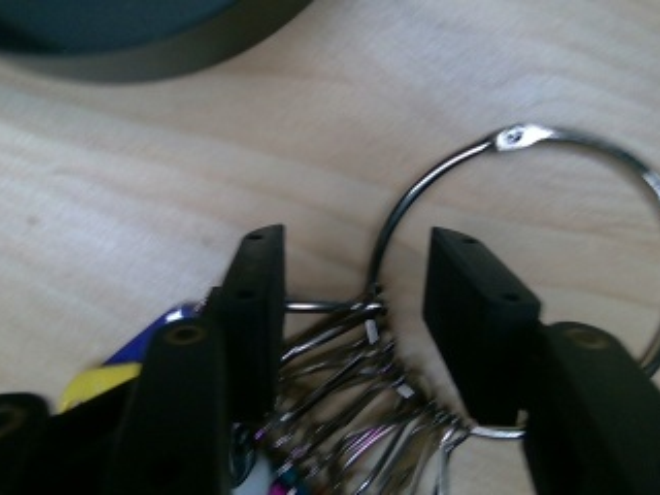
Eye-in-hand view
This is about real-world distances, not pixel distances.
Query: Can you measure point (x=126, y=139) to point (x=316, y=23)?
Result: The distance is about 57 mm.
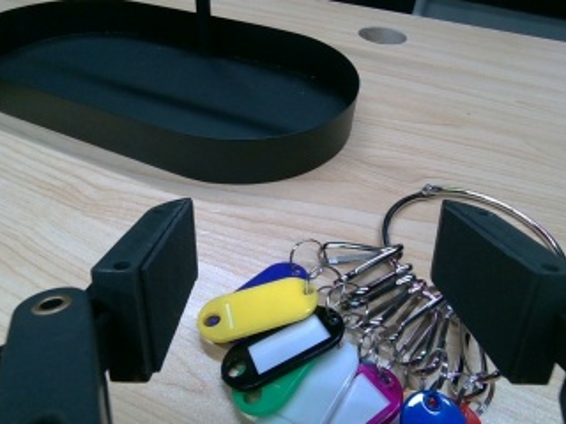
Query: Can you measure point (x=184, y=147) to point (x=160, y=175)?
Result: The distance is about 27 mm.
